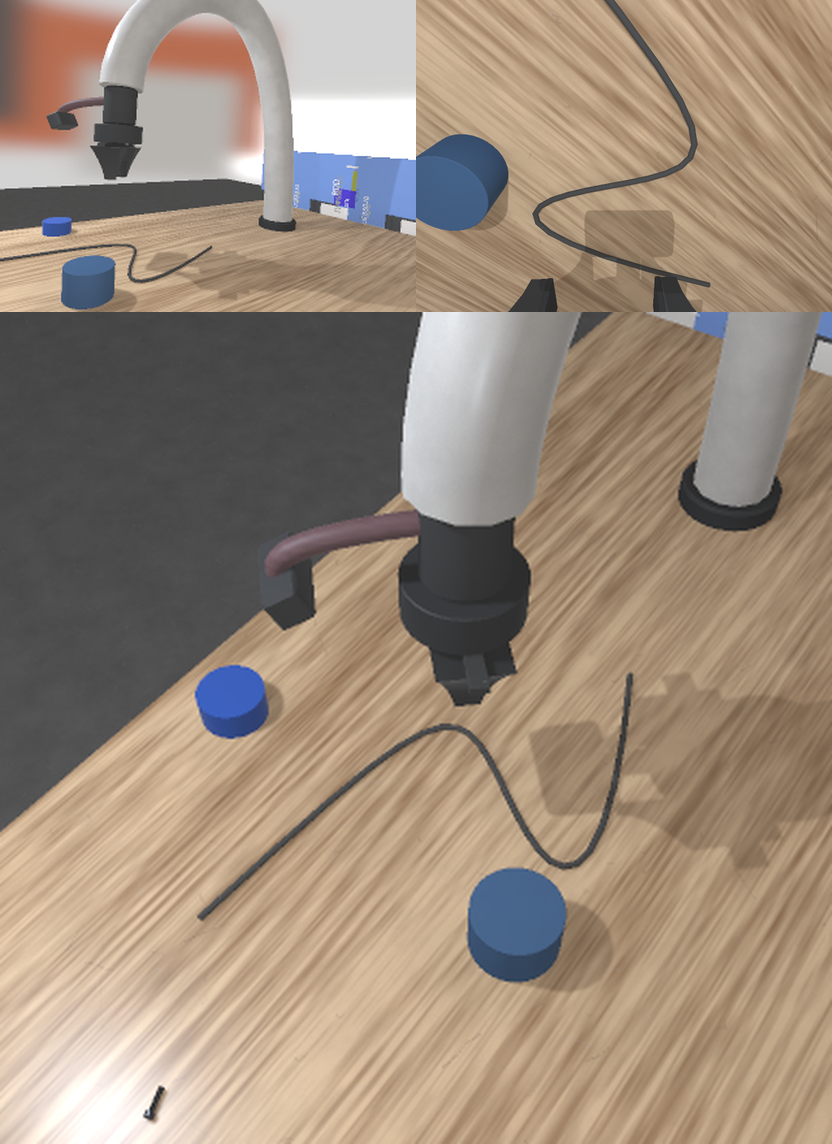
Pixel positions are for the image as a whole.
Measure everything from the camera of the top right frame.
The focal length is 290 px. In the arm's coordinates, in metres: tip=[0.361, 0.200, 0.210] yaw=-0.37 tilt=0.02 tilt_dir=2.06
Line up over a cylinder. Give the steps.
Cylinder: at (458, 182)
Where the gripper would land: (613, 147)
Offset right in the picture ≈ -0.103 m
Offset up in the picture ≈ -0.008 m
Picture right, in the arm's axes = (cos(yaw), sin(yaw)) = (cos(-0.37), sin(-0.37)) = (0.932, -0.362)
Picture up, in the arm's axes = (-sin(yaw), cos(yaw)) = (0.362, 0.932)
Move = offset right × picture right + offset up × picture up = -0.103 × (0.932, -0.362) + (-0.008) × (0.362, 0.932) = (-0.099, 0.030) m
New position = tip + move = (0.361, 0.200) + (-0.099, 0.030) = (0.262, 0.230) m
Length of the move = √((-0.099)² + 0.030²) = 0.103 m
Lined up already (within 0.02 m)? 0.103 ≥ 0.02, so no
